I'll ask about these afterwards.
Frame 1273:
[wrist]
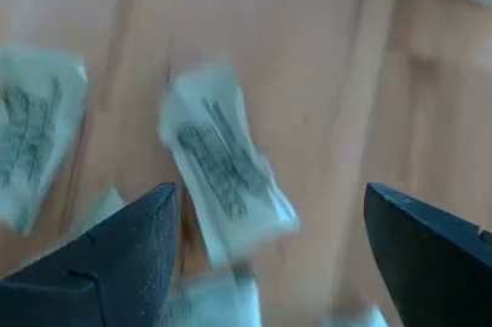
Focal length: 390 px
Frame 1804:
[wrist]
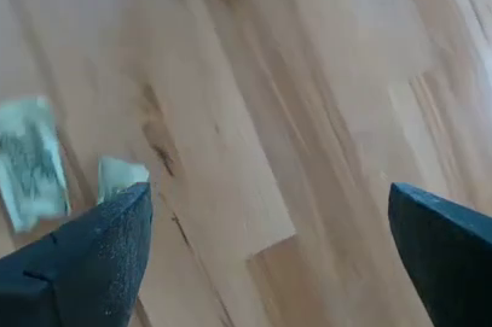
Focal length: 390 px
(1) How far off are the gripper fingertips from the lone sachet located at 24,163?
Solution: 138 mm
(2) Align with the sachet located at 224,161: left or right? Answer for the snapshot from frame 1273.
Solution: left
